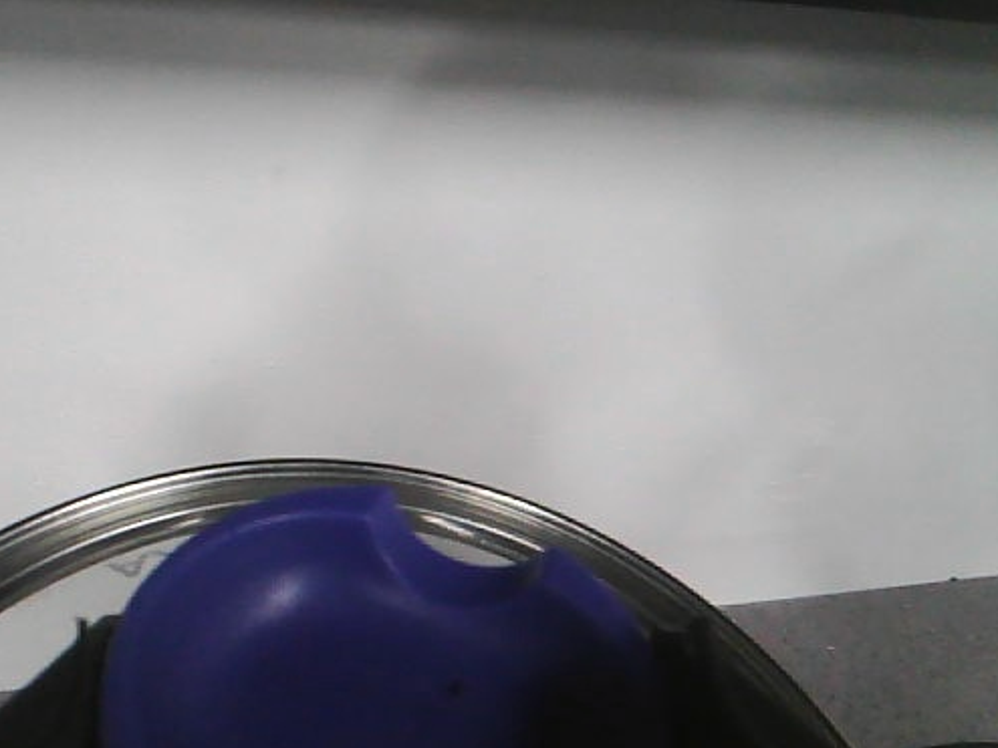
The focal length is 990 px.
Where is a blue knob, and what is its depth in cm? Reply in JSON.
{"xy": [369, 732], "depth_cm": 9.8}
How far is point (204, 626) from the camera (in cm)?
10.2
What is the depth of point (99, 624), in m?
0.104
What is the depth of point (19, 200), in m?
0.295
